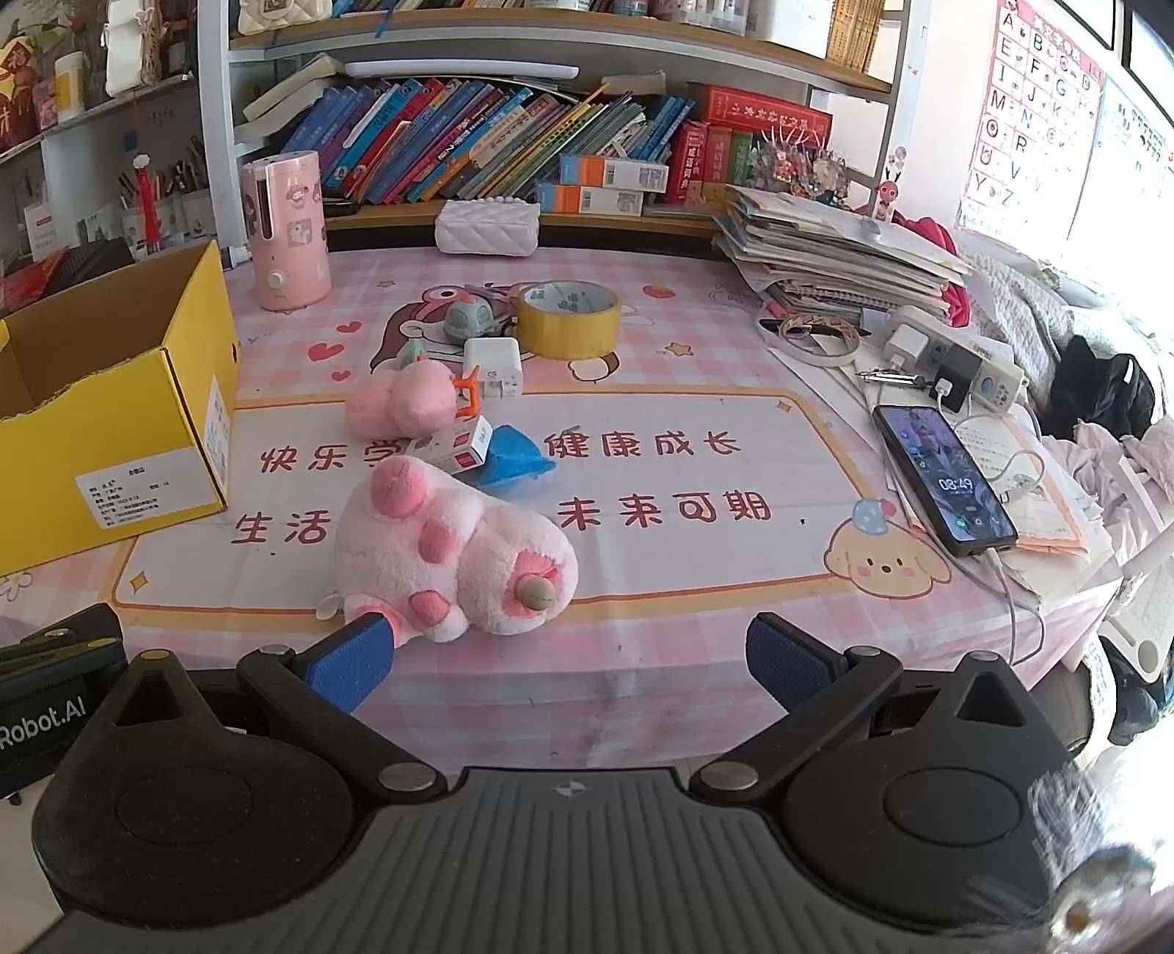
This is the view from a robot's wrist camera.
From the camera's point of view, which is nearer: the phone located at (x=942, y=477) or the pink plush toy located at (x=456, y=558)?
The pink plush toy

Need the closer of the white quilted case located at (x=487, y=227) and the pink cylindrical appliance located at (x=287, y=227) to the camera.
The pink cylindrical appliance

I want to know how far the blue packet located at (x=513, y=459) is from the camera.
314 mm

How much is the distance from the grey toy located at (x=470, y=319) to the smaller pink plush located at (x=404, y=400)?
146 mm

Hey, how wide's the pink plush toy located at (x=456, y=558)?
66 mm

